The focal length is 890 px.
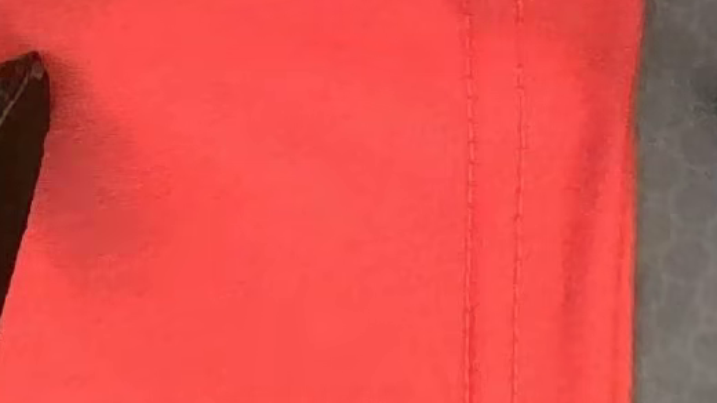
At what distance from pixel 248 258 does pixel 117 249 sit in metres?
0.019

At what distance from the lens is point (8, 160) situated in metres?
0.099

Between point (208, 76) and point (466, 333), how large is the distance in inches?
2.11

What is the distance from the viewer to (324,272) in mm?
131

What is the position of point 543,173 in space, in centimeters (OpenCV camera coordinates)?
(2.6, -0.4, 12.6)

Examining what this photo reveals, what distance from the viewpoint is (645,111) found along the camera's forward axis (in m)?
0.126

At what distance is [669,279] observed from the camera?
135 mm

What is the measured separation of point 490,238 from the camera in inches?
5.10

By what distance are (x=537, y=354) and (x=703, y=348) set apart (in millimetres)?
25

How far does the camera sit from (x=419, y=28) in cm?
11.8

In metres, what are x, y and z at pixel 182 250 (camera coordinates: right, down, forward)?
(-0.025, 0.007, 0.128)

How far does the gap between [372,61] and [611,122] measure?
0.034 m

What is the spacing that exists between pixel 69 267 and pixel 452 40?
0.063 meters

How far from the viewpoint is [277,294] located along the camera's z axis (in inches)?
5.17

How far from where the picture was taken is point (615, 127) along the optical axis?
125 millimetres

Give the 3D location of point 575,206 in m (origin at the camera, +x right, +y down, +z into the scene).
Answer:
(0.031, 0.000, 0.128)

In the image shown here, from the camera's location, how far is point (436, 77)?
12.1 centimetres

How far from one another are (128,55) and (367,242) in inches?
1.67
